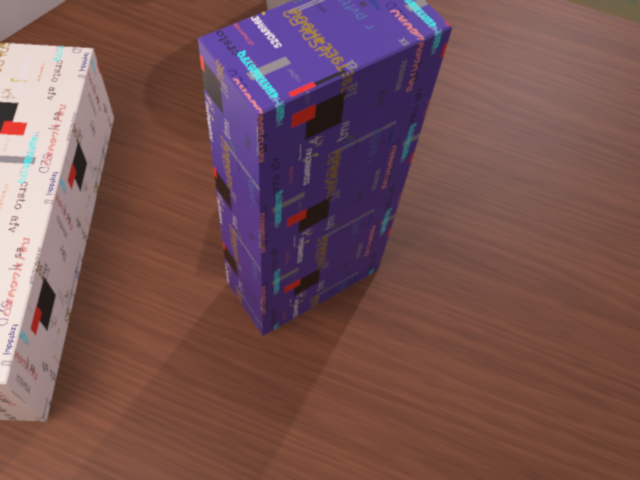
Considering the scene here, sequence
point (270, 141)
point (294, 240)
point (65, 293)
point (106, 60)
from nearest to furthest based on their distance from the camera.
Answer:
point (270, 141), point (294, 240), point (65, 293), point (106, 60)

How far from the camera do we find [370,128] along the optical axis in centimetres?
27.3

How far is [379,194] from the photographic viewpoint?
33.0 cm

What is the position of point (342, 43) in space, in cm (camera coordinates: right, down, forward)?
(0.8, -7.0, 24.1)

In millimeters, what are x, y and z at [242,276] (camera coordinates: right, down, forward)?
(-42, 20, 362)

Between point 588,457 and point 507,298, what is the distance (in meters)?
0.100

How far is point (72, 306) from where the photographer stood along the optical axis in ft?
1.291

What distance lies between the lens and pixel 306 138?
251 mm

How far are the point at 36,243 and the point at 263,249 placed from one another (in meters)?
0.123

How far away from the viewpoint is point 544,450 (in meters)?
0.369

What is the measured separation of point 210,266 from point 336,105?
0.193 m

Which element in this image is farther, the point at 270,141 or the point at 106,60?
the point at 106,60

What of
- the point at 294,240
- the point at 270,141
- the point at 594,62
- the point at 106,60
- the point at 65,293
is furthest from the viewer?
the point at 594,62

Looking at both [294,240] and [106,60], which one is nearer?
[294,240]

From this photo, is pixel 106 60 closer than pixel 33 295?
No

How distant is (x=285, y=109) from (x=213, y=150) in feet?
0.236

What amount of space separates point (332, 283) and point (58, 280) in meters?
0.151

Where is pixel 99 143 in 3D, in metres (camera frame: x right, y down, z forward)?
(-0.141, -0.062, 0.432)

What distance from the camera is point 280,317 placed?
1.259ft

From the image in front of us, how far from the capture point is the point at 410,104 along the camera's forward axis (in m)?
0.277

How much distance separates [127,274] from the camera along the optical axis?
1.332 ft

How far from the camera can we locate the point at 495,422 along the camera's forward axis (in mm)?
375

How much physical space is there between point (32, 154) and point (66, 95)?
4.4cm
